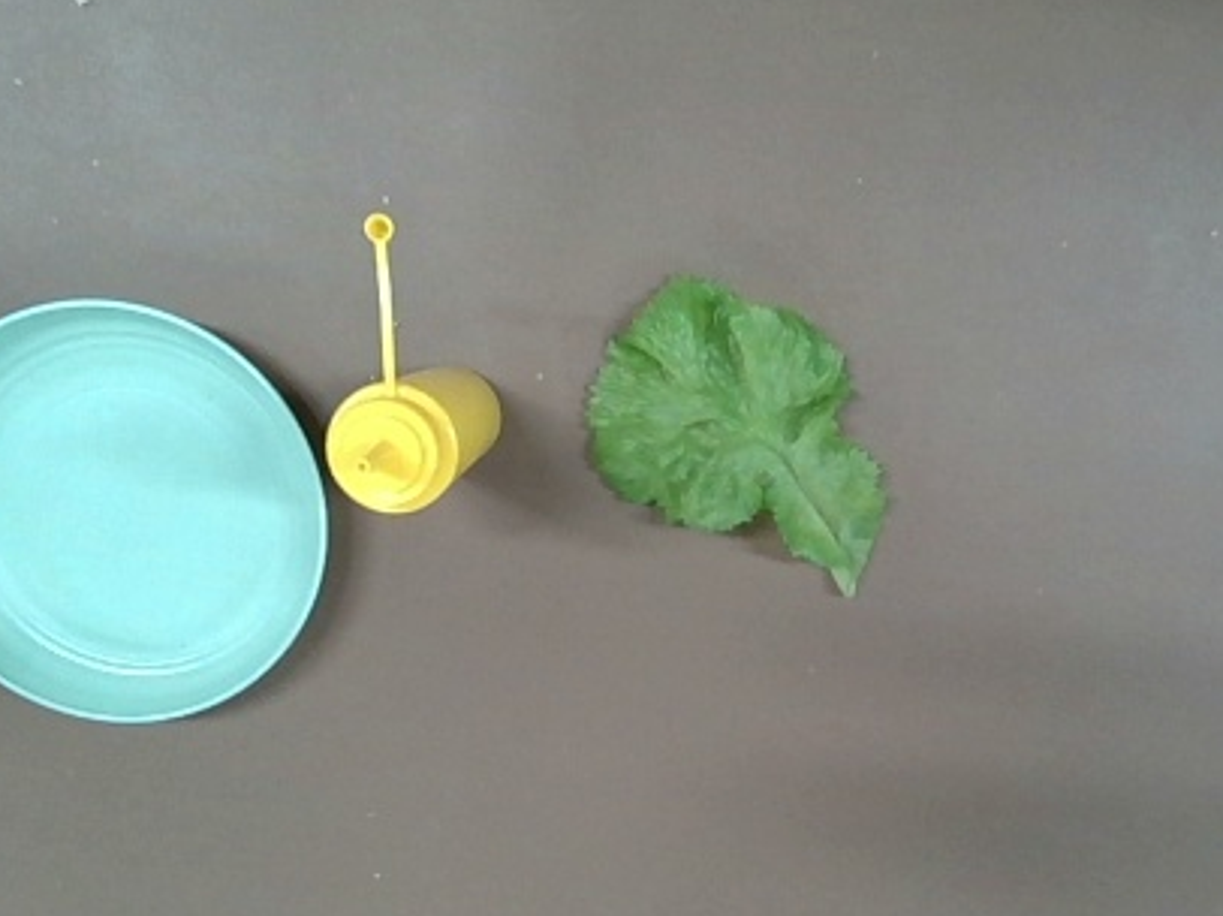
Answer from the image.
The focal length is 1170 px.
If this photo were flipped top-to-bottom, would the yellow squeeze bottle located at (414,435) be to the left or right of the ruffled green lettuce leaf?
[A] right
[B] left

B

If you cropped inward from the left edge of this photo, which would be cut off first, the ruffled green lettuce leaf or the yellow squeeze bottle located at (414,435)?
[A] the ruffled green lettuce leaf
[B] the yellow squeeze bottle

B

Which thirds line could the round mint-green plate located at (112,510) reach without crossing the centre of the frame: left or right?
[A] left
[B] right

A

